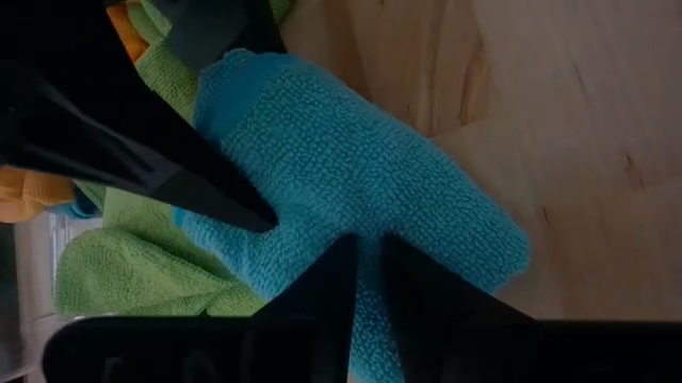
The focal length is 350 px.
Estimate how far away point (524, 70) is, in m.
0.110
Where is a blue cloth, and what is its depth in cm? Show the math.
Position in the image: (352, 176)
Edges: (259, 294), (402, 124)
Apparent size = √((402 - 259)² + (294 - 124)²) = 222 px
Actual size ≈ 6.7 cm
Depth = focal length · actual size / apparent size = 350 · 6.7 / 222 = 10.6 cm
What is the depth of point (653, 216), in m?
0.092
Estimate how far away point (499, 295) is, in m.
0.112
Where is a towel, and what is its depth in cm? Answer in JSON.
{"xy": [34, 190], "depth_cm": 23.3}
